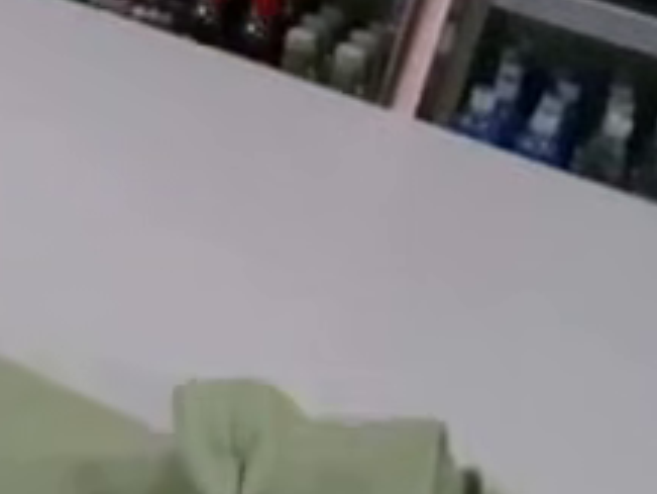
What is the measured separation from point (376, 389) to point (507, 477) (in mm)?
58

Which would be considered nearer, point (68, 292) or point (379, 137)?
point (68, 292)

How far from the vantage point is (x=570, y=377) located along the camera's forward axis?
42.8 centimetres

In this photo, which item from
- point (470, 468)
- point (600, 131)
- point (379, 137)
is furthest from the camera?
point (600, 131)

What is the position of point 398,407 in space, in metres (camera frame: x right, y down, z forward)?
(0.025, 0.061, 0.381)

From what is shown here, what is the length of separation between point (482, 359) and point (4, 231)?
0.207m

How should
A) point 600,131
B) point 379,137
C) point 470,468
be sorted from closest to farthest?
point 470,468, point 379,137, point 600,131

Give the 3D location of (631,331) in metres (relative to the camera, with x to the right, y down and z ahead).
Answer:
(0.134, 0.039, 0.468)

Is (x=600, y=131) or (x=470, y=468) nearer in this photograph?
(x=470, y=468)

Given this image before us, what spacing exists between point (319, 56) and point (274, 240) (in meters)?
0.973

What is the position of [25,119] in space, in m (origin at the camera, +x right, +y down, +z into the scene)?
(-0.155, -0.064, 0.503)

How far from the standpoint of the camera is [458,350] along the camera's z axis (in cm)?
42.2

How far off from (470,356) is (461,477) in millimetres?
80

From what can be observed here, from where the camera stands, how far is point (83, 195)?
45.4cm

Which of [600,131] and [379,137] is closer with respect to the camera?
[379,137]

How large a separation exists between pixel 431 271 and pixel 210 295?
0.370 ft

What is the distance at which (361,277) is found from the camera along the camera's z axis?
0.452m

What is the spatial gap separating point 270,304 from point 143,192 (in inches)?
3.75

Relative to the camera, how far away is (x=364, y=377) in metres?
0.392

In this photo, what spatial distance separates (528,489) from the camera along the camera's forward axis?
36.2 cm

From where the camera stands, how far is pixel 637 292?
502mm

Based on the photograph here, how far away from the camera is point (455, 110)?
4.472ft

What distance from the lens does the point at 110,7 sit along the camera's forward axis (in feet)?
4.649
